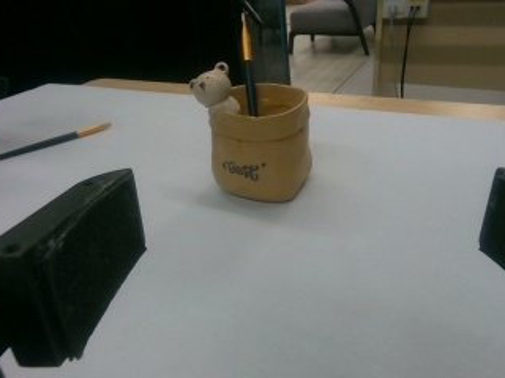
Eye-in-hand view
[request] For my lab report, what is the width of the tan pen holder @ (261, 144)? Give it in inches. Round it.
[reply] 3 in
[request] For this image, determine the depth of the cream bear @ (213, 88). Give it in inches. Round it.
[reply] 10 in
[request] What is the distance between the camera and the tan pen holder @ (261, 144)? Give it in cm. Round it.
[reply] 25 cm
